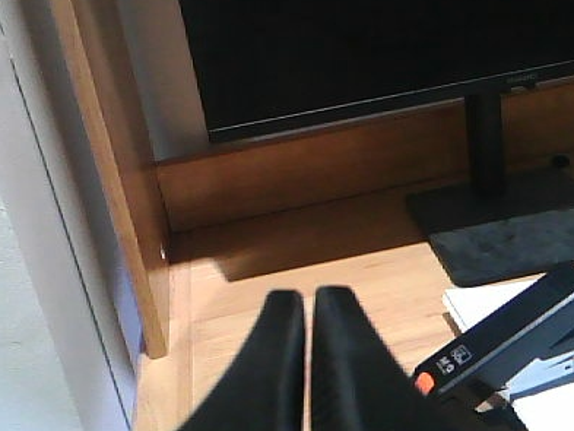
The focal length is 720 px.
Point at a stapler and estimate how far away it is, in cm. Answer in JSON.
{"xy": [520, 352], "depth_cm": 44.9}
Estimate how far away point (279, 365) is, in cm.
8.9
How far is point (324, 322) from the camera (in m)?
0.101
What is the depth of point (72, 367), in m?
0.606
